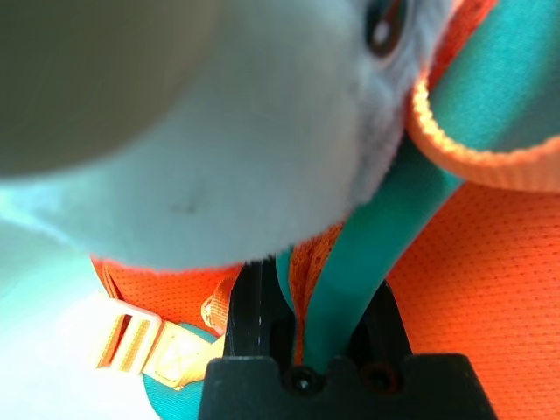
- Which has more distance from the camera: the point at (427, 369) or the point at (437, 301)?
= point at (437, 301)
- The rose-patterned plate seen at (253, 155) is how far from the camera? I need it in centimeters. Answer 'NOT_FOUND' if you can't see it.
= NOT_FOUND
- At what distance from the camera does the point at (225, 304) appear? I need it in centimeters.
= 12.1
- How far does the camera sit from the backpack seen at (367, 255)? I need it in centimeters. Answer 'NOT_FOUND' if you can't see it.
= 7.1
